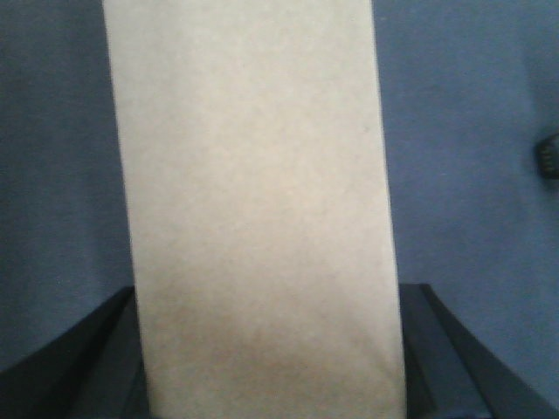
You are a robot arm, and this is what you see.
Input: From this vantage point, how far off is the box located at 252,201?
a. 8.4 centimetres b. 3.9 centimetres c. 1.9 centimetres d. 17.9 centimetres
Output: a
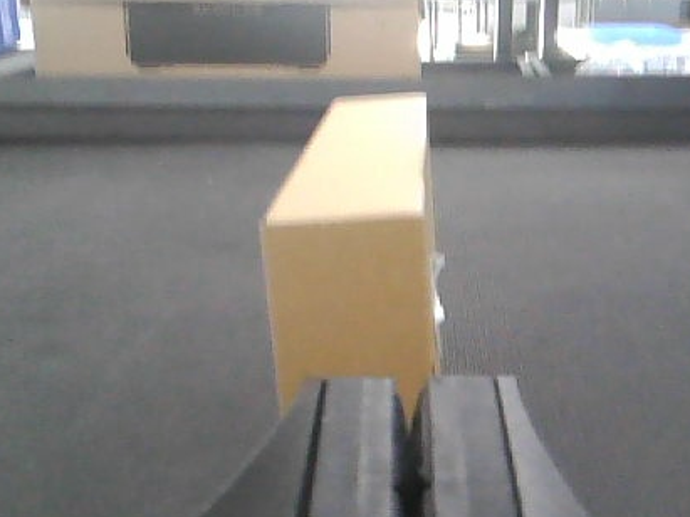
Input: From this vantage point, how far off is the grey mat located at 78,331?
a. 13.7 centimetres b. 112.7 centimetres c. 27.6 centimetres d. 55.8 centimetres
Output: d
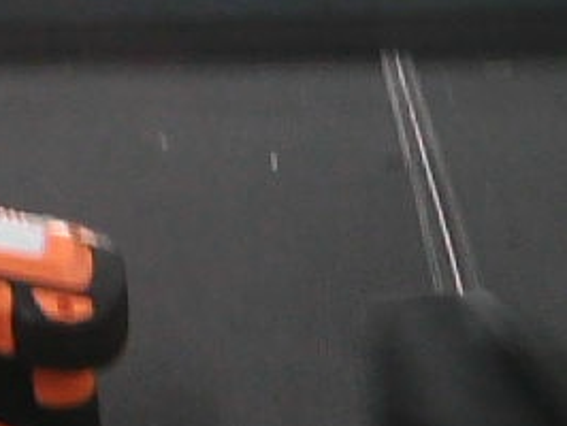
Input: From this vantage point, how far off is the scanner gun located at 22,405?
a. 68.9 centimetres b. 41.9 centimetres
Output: b
